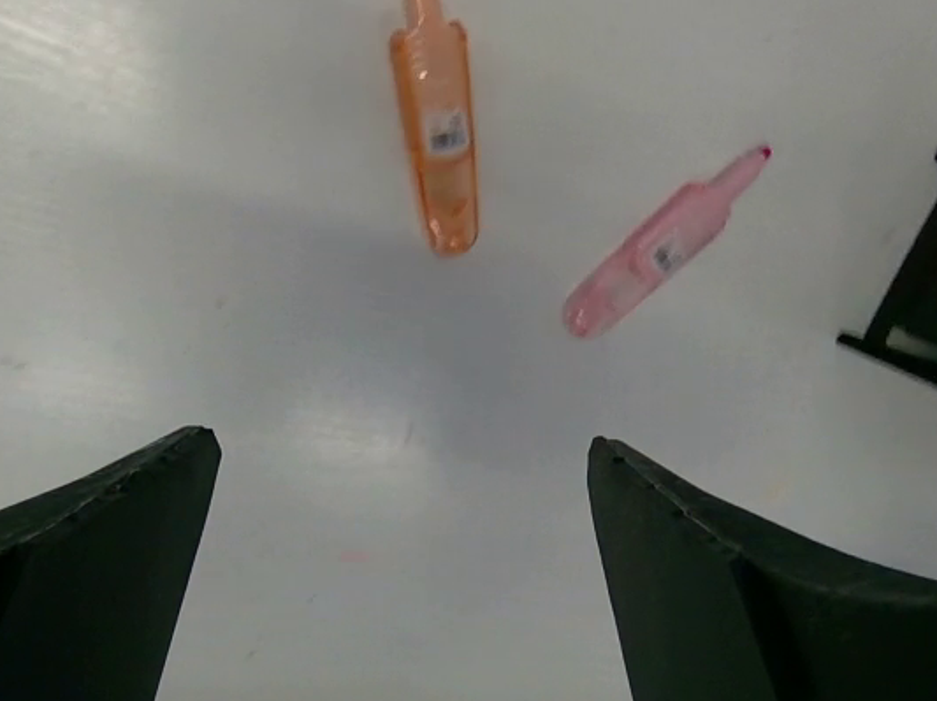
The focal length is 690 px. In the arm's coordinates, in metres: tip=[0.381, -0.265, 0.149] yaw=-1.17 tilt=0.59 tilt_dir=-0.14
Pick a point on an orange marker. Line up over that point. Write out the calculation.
Orange marker: pixel (431, 48)
Where the gripper would land: (297, 286)
Gap right in the picture ≈ 0.050 m
Gap up in the picture ≈ 0.086 m
Picture right, in the arm's axes = (cos(yaw), sin(yaw)) = (cos(-1.17), sin(-1.17)) = (0.390, -0.921)
Picture up, in the arm's axes = (-sin(yaw), cos(yaw)) = (0.921, 0.390)
Move = gap right × picture right + gap up × picture up = 0.050 × (0.390, -0.921) + 0.086 × (0.921, 0.390) = (0.099, -0.013) m
Goal = tip + move = (0.381, -0.265) + (0.099, -0.013) = (0.480, -0.278) m
Distance to move = √(0.099² + (-0.013)²) = 0.100 m
Already lined up (within 0.02 m)? 0.100 ≥ 0.02, so no
